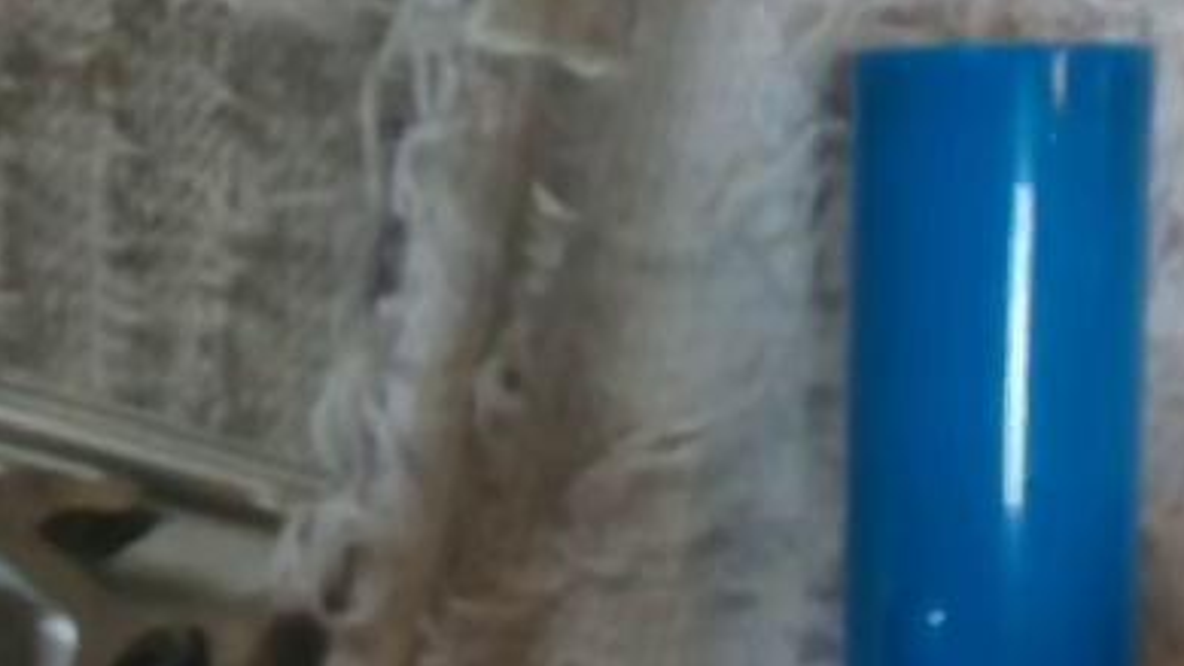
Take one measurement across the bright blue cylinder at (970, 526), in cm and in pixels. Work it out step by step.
True span ≈ 1.7 cm
Opposite edges: (850, 525), (1136, 529)
Span in pixels = √((1136 - 850)² + (529 - 525)²) = 286 px
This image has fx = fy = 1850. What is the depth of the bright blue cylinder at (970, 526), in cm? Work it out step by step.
Distance from the camera = focal length · true span / span in pixels = 1850 · 1.7 / 286 = 11.0 cm
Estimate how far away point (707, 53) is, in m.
0.12
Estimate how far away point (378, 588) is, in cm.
12.3
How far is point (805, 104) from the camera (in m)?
0.12
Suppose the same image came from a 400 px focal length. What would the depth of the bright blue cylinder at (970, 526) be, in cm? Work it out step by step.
Distance from the camera = focal length · true span / span in pixels = 400 · 1.7 / 286 = 2.4 cm
